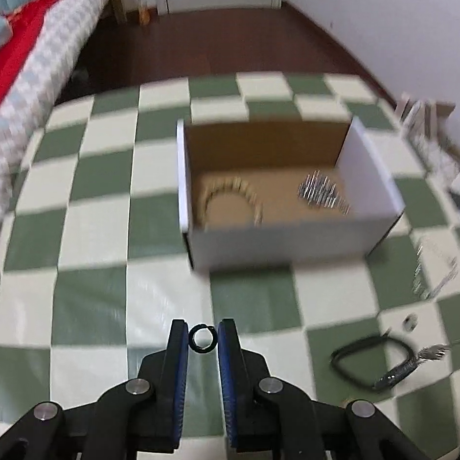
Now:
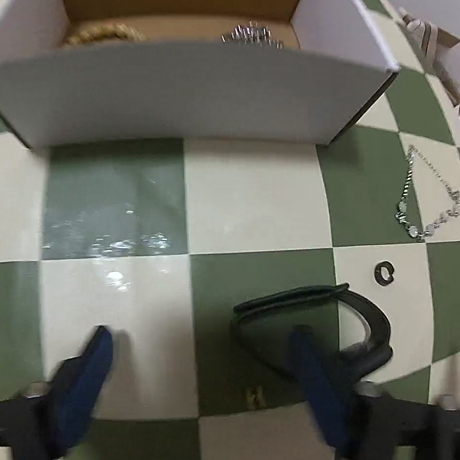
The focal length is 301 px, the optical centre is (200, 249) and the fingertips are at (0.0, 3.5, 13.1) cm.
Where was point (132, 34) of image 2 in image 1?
[244, 186]
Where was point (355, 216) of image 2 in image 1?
[389, 292]
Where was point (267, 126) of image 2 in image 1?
[336, 251]
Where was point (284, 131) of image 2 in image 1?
[345, 251]
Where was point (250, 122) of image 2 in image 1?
[328, 250]
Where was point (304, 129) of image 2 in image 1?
[355, 248]
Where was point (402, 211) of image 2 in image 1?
[416, 283]
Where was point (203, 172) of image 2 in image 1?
[304, 281]
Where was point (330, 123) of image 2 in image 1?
[369, 244]
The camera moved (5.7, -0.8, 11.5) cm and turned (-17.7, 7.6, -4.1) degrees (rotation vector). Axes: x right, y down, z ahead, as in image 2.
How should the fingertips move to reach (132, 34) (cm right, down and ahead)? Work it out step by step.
Match in image 1: (244, 186)
Lens distortion: too large to triangulate
Depth by eye ≈ 15.8 cm
Right of the camera ≈ -4.5 cm
Down from the camera ≈ -14.3 cm
Offset = (right, down, depth) − fingertips = (-4.5, -14.3, 15.8) − (0.0, 3.5, 13.1) = (-4.5, -17.8, 2.7) cm
Between the fingers? no
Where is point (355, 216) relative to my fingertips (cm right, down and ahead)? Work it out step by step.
Match in image 1: (389, 292)
Lens distortion: too large to triangulate
Depth by eye ≈ 15.3 cm
Right of the camera ≈ 8.7 cm
Down from the camera ≈ -1.9 cm
Offset = (right, down, depth) − fingertips = (8.7, -1.9, 15.3) − (0.0, 3.5, 13.1) = (8.7, -5.4, 2.2) cm
Between the fingers? no
